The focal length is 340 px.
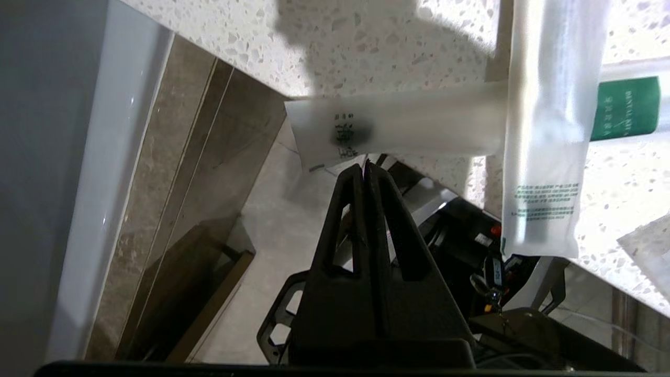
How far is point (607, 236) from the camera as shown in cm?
17.5

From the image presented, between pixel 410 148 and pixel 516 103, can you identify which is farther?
pixel 410 148

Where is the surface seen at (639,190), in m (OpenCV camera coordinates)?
(0.148, -0.001, 0.165)

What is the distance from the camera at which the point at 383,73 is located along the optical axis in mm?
164

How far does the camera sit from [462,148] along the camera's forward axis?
166 mm

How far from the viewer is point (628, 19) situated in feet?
0.473

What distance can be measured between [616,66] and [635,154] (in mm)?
43

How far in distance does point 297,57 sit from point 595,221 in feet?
0.567

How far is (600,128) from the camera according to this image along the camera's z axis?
15.0cm

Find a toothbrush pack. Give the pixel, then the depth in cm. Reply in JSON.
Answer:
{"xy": [408, 125], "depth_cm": 16.5}

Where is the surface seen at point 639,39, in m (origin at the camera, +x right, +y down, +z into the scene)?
(0.130, -0.065, 0.146)

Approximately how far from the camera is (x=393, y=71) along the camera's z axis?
0.535 ft

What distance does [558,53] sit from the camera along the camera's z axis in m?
0.138

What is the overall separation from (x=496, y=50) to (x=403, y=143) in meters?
0.057

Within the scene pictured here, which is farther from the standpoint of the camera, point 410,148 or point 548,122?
point 410,148

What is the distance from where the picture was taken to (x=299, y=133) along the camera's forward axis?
16.8cm

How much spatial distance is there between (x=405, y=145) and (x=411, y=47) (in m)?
0.045
